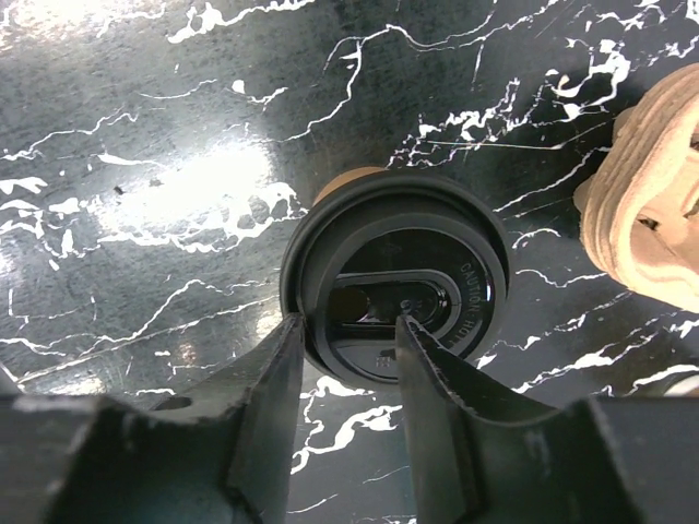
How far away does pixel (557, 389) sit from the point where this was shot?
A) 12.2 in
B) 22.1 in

A

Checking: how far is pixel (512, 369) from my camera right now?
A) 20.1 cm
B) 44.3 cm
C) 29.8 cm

C

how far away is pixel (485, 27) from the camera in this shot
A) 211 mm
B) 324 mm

A

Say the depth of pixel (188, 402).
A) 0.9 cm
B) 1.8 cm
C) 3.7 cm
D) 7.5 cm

D

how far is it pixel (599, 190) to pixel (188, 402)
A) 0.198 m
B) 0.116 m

A

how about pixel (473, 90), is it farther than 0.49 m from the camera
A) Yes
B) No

B

